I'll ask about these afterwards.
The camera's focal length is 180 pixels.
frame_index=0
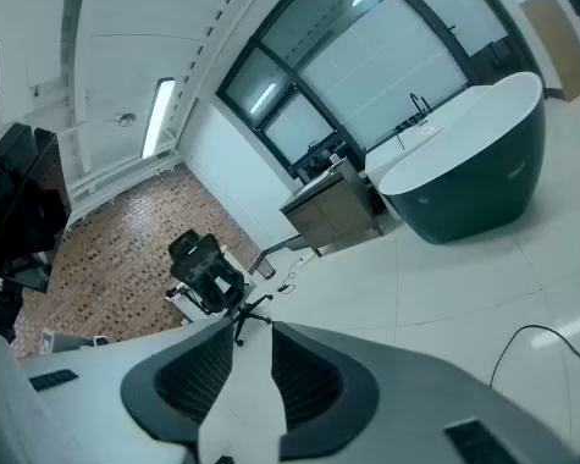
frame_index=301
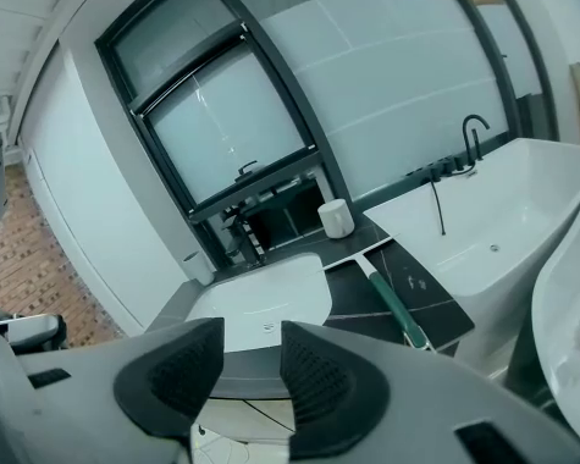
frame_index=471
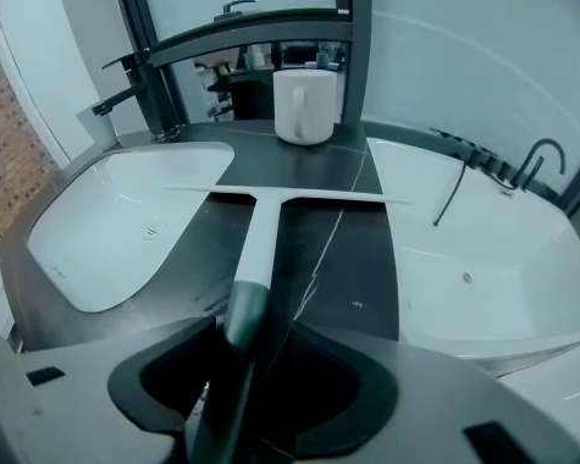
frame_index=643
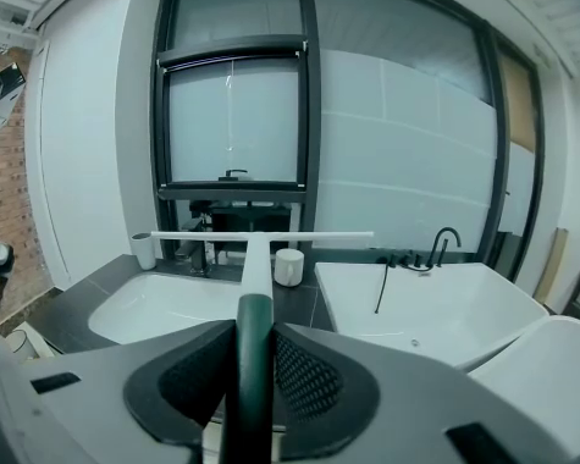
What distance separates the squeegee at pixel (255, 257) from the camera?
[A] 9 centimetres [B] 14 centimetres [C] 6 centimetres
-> [B]
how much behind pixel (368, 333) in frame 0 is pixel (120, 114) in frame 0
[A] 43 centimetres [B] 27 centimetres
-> [B]
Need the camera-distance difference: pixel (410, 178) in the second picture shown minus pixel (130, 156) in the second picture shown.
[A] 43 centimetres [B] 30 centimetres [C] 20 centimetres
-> [B]
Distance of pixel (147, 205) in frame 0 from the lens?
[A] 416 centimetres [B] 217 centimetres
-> [B]
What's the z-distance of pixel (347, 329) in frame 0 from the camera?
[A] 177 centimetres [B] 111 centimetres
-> [B]
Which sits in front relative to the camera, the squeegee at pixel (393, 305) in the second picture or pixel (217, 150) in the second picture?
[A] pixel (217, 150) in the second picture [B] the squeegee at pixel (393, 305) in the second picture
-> [B]
